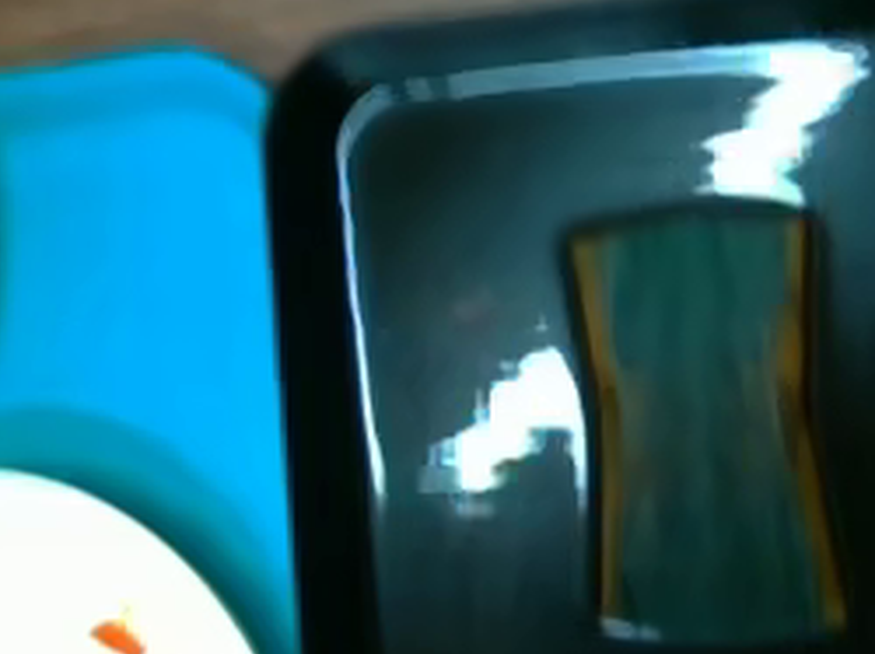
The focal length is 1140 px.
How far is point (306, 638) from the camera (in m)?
0.273
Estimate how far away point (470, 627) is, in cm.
29.0
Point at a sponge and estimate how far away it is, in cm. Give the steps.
Pixel: (708, 428)
Edges: (683, 204), (722, 646)
Apparent size = √((722 − 683)² + (646 − 204)²) = 444 px
Physical size ≈ 10.8 cm
Depth = focal length × physical size / apparent size = 1140 × 10.8 / 444 = 27.7 cm
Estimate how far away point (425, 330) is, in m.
0.300
